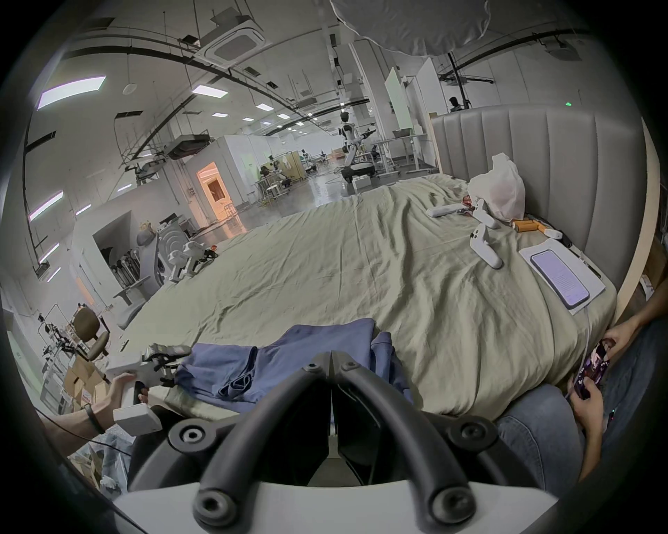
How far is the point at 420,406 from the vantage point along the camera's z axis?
0.20 metres

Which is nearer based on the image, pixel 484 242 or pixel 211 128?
pixel 484 242

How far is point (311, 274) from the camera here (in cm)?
54.8

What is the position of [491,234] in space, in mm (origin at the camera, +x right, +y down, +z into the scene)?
(427, -89, 424)

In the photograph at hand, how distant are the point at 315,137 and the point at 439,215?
7484 millimetres

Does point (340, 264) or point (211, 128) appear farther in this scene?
point (211, 128)

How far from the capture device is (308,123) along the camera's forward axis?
241.23 inches

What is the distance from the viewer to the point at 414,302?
34.8cm

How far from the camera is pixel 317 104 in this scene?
5.66 m

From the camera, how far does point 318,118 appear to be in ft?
19.34

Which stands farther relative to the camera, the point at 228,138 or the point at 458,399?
the point at 228,138

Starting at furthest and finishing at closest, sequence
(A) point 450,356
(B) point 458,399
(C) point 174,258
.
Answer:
(C) point 174,258, (A) point 450,356, (B) point 458,399

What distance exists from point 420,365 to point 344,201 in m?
0.97

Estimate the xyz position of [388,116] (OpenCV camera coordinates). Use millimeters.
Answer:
(1472, -4132, 4259)

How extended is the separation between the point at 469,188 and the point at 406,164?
433.9cm

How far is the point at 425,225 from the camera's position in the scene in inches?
22.33

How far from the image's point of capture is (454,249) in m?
0.43

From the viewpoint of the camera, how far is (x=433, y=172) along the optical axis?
2992 millimetres

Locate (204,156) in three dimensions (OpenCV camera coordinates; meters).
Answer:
(-4.887, -4.164, 5.602)

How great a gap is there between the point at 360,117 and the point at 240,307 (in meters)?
7.48

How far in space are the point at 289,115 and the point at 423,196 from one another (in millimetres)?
7740

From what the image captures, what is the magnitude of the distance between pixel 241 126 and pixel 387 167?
598.9 centimetres

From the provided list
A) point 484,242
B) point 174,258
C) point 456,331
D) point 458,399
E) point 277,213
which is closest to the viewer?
point 458,399
